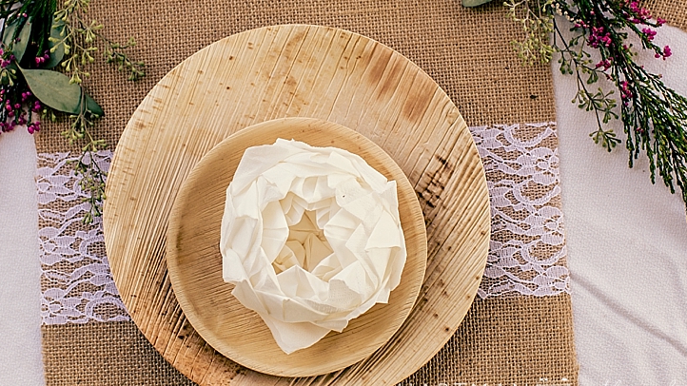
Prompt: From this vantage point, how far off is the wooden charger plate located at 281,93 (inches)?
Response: Its depth is about 23.6 in.

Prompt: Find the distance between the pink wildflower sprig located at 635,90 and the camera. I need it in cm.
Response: Close to 60.6 cm.

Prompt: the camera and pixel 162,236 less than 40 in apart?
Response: yep

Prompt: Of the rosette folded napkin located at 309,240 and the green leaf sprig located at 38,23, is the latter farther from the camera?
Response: yep

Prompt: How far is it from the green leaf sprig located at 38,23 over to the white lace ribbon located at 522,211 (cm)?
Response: Around 37.0 cm, point to point.

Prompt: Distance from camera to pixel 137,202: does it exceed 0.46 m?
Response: yep

